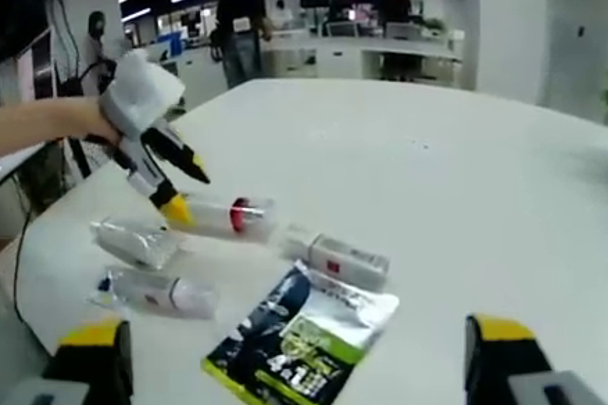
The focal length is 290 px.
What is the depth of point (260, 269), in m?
0.31
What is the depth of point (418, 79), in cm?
300.7
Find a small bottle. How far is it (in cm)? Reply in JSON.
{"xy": [325, 254], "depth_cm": 29.3}
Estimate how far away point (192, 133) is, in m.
0.70
